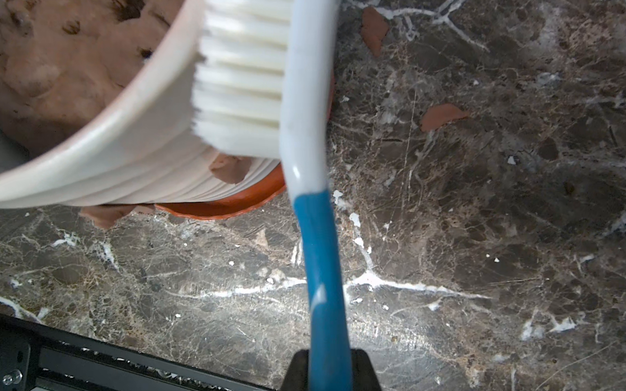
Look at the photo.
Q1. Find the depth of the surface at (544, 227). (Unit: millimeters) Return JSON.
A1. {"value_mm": 220}

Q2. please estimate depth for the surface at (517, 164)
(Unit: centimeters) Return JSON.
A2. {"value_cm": 22.4}

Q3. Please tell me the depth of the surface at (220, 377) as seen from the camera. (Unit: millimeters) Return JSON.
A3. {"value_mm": 260}

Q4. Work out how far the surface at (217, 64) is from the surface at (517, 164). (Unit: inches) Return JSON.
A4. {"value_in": 9.9}

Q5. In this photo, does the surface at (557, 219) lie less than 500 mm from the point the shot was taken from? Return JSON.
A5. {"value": true}

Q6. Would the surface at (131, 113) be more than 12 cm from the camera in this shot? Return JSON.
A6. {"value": false}

